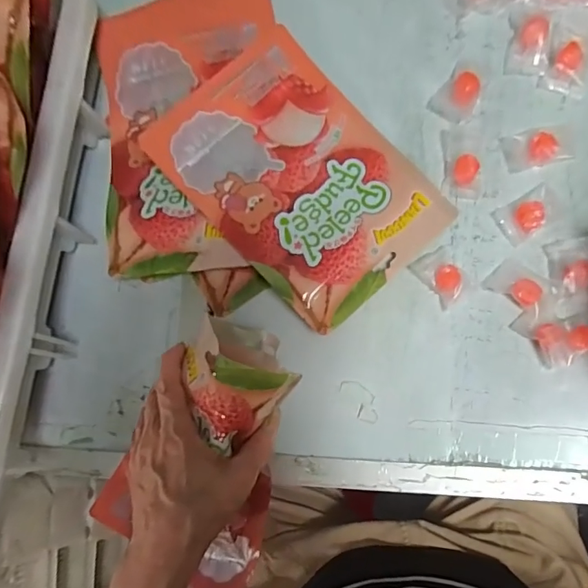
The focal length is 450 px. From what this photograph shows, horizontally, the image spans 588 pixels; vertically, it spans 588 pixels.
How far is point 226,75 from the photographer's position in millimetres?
444

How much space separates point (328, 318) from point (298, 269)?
0.046 m

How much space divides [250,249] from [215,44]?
186 mm

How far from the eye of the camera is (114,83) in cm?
49.2

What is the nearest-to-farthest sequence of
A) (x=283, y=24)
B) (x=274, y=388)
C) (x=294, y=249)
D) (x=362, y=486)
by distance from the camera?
(x=274, y=388)
(x=362, y=486)
(x=294, y=249)
(x=283, y=24)

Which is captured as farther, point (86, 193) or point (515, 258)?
point (86, 193)

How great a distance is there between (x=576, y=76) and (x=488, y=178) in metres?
0.104

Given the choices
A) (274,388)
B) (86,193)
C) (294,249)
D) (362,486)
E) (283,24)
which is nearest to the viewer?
(274,388)

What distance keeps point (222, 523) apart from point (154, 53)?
0.406m

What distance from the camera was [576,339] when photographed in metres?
0.314

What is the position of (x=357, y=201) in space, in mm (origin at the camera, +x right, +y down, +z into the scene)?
(56, -72, 397)

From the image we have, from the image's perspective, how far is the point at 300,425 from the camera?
380 mm

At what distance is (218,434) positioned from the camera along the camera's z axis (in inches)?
11.84

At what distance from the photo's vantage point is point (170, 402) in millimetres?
317

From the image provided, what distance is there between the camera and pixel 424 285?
0.373 metres

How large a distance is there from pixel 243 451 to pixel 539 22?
0.409 meters

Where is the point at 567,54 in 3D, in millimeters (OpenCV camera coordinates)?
(220, -186, 374)

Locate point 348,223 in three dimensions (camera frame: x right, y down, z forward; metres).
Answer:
(0.048, -0.053, 0.389)

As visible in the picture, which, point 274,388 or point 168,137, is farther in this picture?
point 168,137

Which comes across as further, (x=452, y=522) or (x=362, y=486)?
(x=452, y=522)

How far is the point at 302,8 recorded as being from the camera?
0.453 m

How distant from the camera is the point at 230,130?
1.417 feet

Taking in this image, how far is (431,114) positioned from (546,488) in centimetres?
32.4
